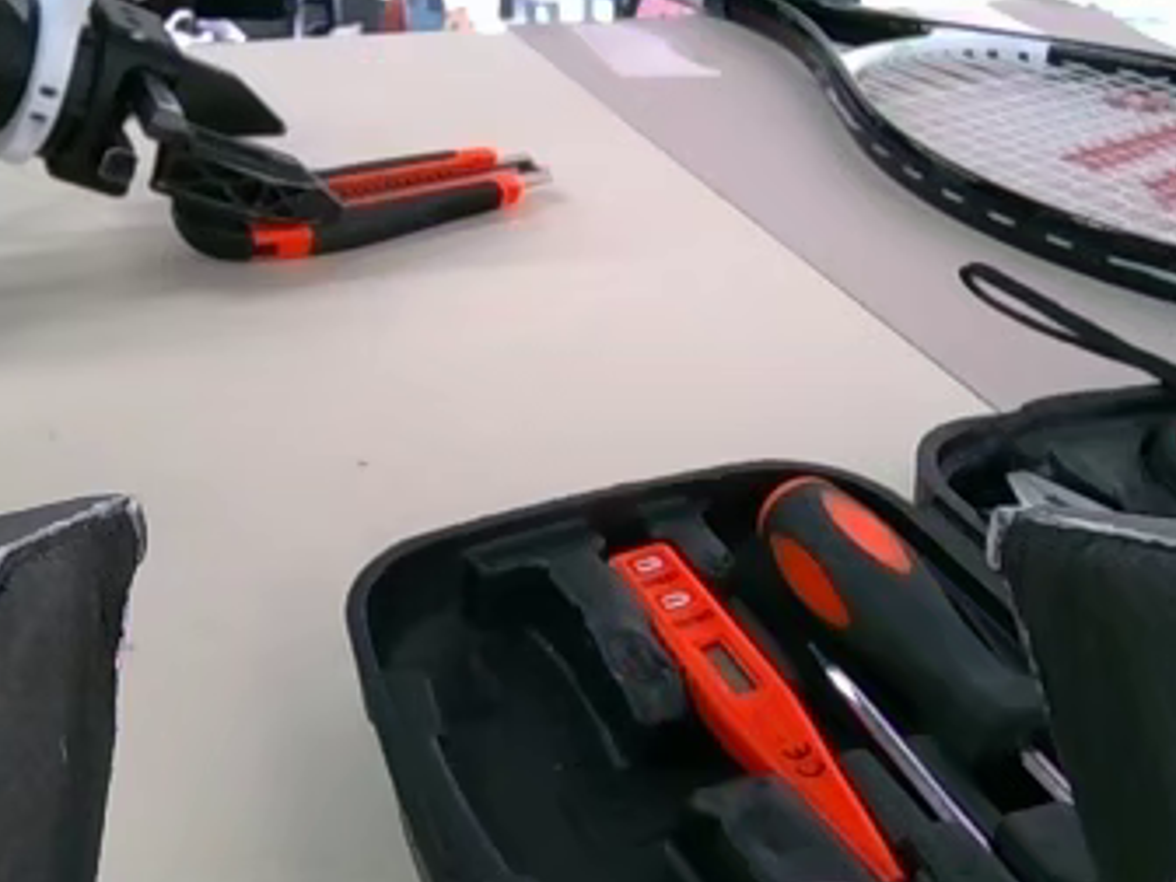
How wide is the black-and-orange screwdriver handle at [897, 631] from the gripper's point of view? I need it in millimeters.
27 millimeters

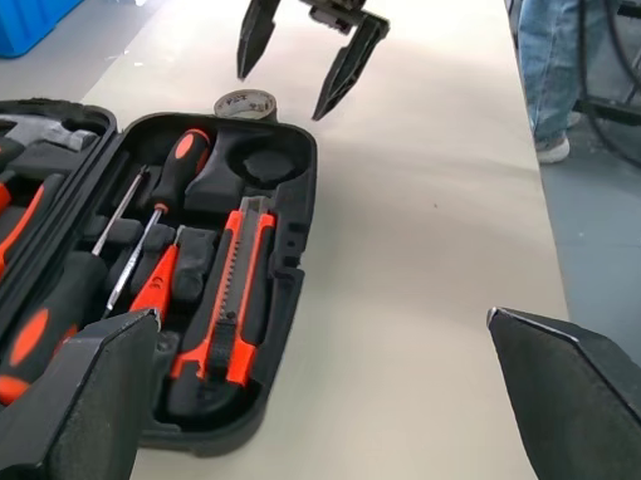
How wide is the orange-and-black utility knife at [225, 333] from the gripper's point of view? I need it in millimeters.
36 millimeters

